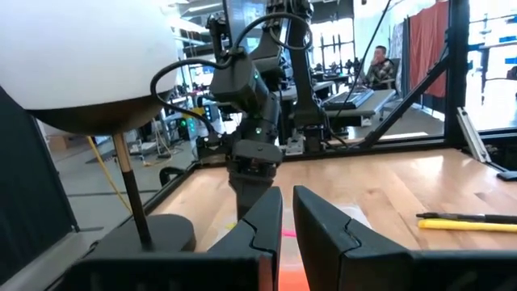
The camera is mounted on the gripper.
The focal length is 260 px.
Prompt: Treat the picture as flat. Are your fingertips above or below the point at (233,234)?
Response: above

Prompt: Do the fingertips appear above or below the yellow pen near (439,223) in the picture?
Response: above

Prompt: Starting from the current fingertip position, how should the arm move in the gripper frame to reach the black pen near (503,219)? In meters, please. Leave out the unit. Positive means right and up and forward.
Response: 0.335, -0.166, 0.218

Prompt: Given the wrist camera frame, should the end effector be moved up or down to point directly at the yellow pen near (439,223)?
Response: down

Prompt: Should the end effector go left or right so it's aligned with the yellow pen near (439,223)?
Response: right

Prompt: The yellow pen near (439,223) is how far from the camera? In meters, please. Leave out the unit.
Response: 0.382

